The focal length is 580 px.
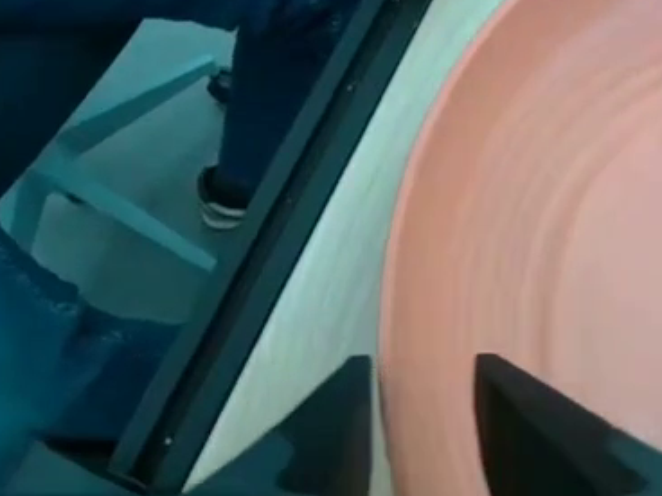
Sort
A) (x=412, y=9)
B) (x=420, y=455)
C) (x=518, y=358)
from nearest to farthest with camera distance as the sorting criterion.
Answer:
1. (x=420, y=455)
2. (x=518, y=358)
3. (x=412, y=9)

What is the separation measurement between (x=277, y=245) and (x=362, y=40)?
0.073 metres

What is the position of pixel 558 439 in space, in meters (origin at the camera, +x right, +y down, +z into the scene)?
(0.028, 0.023, 0.068)

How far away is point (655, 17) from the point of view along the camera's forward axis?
151 mm

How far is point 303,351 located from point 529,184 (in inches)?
2.87

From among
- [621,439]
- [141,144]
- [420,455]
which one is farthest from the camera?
[141,144]

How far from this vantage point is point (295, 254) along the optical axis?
0.541ft

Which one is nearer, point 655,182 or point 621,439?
point 621,439

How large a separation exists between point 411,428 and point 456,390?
0.017 metres

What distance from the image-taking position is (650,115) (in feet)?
0.492

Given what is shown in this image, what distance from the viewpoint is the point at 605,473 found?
6.0 cm

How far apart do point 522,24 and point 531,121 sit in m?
0.023

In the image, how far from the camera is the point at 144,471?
0.486ft

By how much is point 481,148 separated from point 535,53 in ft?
0.095

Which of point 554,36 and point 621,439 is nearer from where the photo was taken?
point 621,439

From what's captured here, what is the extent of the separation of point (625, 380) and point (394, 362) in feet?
0.203

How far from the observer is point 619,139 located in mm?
149

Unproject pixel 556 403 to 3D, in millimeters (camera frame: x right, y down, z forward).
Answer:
(32, 22, 80)

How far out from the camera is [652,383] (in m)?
0.135

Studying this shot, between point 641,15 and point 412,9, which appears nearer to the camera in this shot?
point 641,15

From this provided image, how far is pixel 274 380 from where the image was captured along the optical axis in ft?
0.501

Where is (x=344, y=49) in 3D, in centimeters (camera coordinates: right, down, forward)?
(0.5, -6.2, 18.6)

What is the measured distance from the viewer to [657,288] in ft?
0.459
